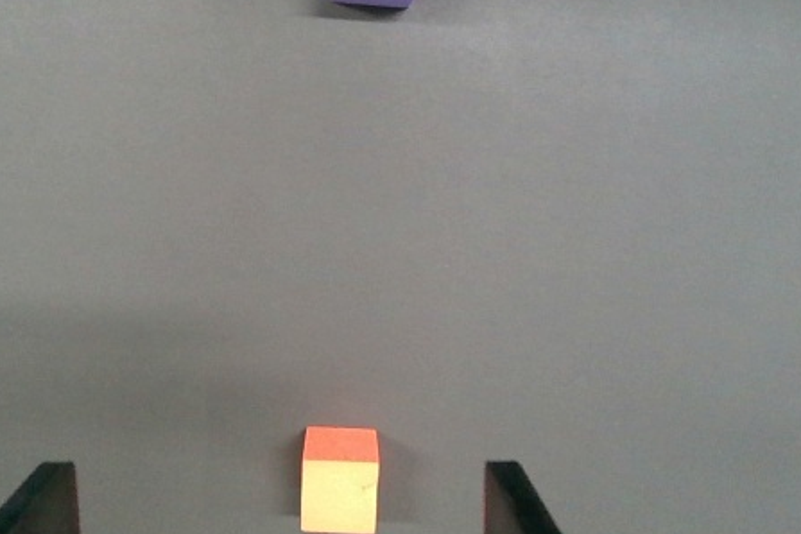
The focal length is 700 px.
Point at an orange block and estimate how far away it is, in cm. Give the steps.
Pixel: (341, 454)
Endpoints: (340, 429), (340, 533)
Size in pixels = 533 − 429 = 104 px
True size ≈ 8.2 cm
Distance = focal length × true size / size in pixels = 700 × 8.2 / 104 = 55.2 cm
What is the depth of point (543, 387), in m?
0.584
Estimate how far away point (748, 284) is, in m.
0.563
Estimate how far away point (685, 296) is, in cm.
56.7
